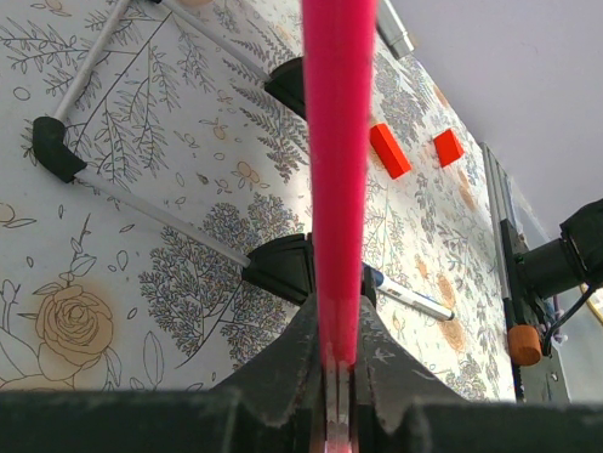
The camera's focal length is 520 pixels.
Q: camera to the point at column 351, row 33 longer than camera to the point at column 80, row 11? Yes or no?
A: No.
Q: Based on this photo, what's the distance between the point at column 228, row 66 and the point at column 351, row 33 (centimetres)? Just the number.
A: 30.7
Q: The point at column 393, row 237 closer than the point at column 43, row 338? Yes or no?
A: No.
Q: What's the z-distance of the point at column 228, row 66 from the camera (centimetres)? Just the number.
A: 33.9
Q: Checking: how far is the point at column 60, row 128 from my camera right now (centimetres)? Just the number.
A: 21.0
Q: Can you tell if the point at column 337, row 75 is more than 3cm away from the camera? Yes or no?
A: Yes.
